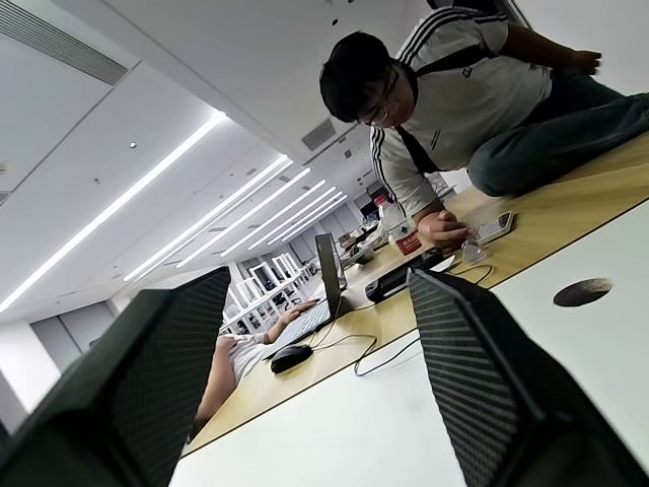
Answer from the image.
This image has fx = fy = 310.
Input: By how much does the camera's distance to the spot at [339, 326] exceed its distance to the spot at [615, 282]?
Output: approx. 0.457 meters
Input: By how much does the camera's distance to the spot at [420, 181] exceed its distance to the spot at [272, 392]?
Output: approx. 0.405 meters
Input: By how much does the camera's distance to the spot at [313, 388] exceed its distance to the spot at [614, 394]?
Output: approx. 0.301 meters
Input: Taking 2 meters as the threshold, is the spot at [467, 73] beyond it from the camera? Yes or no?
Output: no
